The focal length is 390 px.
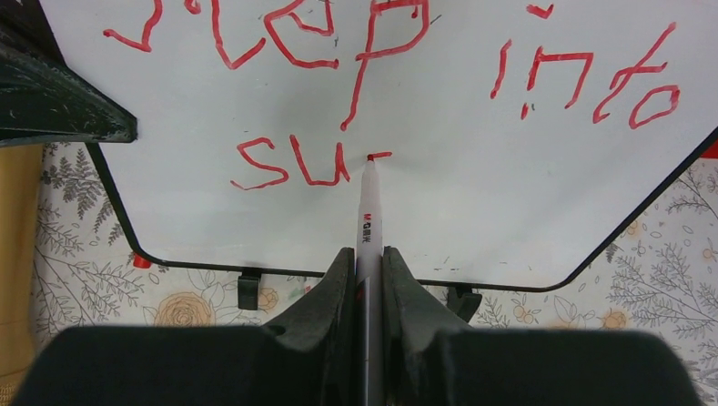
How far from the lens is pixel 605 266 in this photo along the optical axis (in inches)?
12.46

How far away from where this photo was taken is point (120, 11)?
5.66 inches

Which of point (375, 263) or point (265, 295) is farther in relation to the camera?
point (265, 295)

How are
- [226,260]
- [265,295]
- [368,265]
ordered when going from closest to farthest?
[368,265]
[226,260]
[265,295]

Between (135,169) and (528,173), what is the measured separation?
0.201 metres

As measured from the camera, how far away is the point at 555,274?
27.4cm

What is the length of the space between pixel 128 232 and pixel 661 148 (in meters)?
0.294

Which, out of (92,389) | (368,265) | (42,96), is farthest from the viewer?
(42,96)

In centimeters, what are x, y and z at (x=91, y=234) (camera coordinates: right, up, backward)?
(-18.4, -2.2, -27.4)

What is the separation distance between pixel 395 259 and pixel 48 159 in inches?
10.67

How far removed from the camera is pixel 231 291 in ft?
0.931

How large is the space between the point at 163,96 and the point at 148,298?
0.549 ft

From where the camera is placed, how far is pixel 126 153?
7.56 inches

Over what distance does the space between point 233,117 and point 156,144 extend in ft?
0.138

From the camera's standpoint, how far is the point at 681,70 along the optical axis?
0.160 m

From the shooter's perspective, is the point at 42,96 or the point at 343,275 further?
the point at 42,96

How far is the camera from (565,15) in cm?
14.5

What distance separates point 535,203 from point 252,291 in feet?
0.599

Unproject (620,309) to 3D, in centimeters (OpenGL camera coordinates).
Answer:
(21.8, -8.9, -31.7)

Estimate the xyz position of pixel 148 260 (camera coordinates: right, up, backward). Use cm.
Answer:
(-13.4, -3.7, -25.3)

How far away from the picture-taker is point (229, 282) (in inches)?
11.16

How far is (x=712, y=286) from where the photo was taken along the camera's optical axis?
32.8 centimetres
